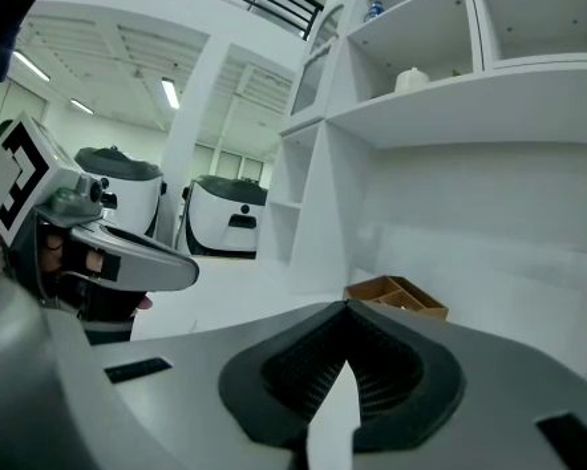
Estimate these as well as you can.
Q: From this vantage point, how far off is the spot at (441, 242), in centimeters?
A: Close to 44.4 centimeters.
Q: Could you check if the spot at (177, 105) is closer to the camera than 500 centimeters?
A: Yes
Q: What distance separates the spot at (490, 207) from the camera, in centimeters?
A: Close to 32.5 centimeters.
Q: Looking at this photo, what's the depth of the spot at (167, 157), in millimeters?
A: It's 1590 millimeters away.
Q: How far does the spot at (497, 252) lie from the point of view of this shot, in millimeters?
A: Roughly 311 millimeters.
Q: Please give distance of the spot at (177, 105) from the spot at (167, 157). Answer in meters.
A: Best guess: 2.451 meters.
